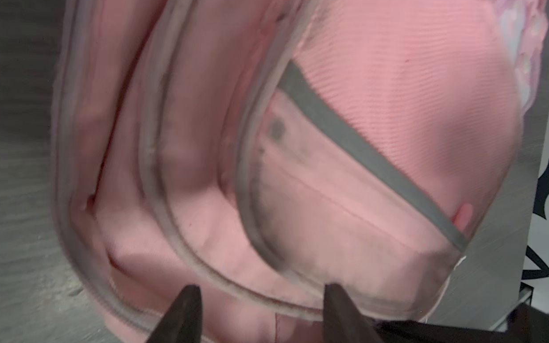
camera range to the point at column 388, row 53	12.3 centimeters
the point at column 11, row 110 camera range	12.2 centimeters
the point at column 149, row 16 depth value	10.4 centimeters
